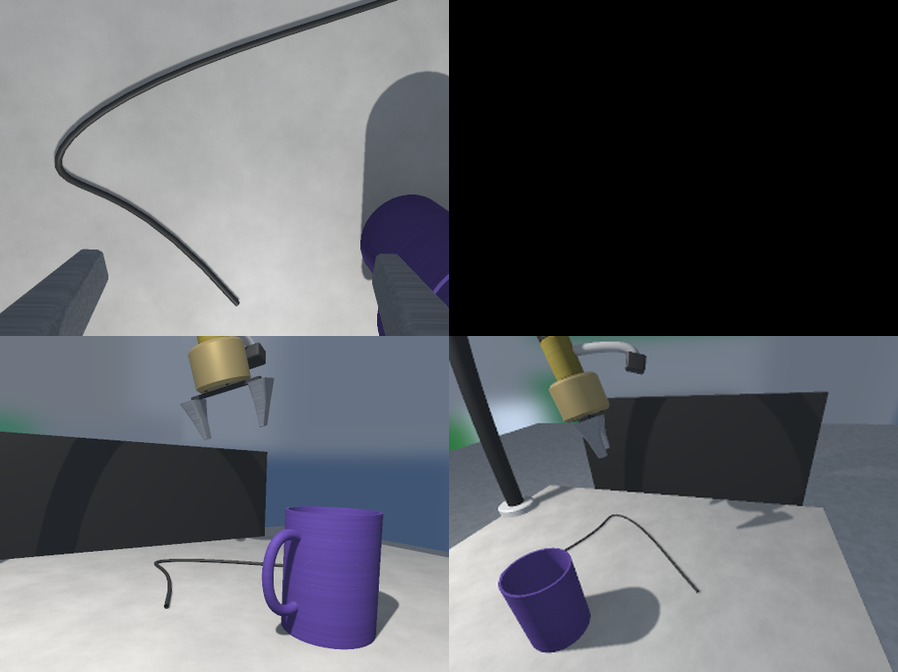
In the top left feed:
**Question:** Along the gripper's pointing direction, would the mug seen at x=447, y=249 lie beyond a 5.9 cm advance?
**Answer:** yep

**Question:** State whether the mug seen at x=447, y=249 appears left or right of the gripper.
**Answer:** right

